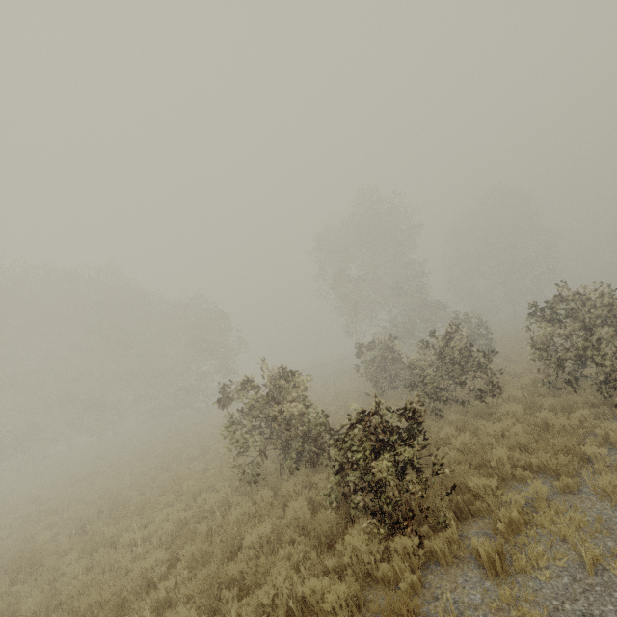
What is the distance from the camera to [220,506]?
8766 millimetres

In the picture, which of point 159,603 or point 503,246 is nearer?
point 159,603

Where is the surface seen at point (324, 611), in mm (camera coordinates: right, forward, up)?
(240, 4652, -4572)

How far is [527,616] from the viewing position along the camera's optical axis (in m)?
3.66

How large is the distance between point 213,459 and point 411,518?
1122 cm

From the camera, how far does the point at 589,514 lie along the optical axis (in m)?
5.09

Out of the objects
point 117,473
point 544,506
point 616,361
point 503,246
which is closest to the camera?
point 544,506

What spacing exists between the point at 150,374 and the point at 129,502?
18365mm

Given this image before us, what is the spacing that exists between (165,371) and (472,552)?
104 feet

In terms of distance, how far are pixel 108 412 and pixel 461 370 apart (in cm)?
3018

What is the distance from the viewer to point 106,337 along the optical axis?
2519 centimetres

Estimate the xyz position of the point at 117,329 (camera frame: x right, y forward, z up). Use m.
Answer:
(-16.78, 27.05, -1.82)

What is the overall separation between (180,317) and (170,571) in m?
28.5

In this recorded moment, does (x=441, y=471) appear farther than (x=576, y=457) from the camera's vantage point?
No

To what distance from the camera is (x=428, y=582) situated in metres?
4.62

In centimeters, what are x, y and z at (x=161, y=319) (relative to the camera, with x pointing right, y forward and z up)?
(-1392, 2922, -105)

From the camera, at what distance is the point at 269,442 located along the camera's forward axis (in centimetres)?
998

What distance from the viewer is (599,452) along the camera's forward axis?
6.74 m

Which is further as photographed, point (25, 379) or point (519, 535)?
point (25, 379)

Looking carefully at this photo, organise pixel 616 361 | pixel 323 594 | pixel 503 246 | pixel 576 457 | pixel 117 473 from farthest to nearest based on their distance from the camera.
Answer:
pixel 503 246 → pixel 117 473 → pixel 616 361 → pixel 576 457 → pixel 323 594

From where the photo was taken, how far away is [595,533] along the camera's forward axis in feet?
15.4
